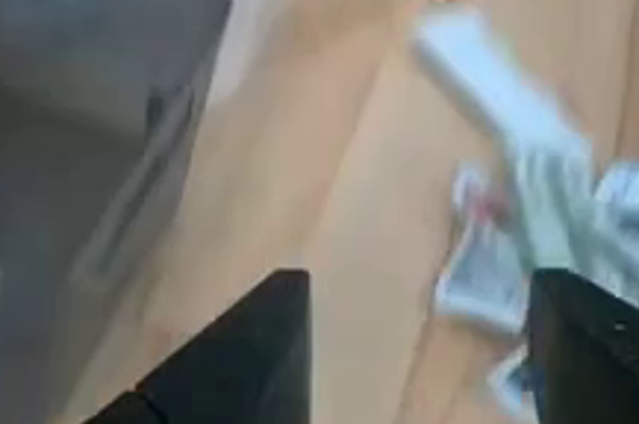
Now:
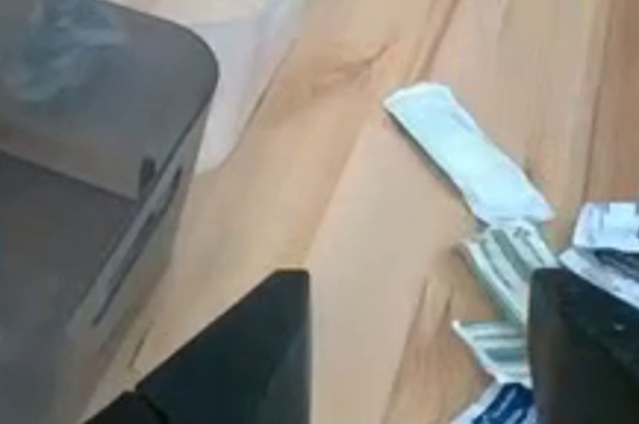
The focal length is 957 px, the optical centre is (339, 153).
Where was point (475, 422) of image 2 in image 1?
[509, 377]
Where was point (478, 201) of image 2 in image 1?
[512, 135]
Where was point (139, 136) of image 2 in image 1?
[146, 68]
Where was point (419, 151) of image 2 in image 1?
[448, 83]
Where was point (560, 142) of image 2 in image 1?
[595, 77]
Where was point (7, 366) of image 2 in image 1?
[2, 319]
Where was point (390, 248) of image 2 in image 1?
[415, 190]
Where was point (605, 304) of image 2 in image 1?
on the gripper
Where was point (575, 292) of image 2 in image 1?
on the gripper
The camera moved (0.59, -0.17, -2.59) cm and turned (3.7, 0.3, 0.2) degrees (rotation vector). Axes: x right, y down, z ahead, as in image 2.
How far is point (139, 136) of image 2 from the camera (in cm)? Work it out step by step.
Same point in image 1: (146, 68)
Lens distortion: small
With the camera's turn undone = (146, 68) rotated by (-3.7, -0.3, -0.2) degrees = (141, 131)
Parallax in y = 131 - 136 = -5 px, too small to triangulate
Estimated depth ~ 33.9 cm
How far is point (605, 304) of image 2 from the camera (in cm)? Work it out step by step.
Same point in image 1: it moves with the camera, so can't triangulate
Estimated depth ~ 9.5 cm
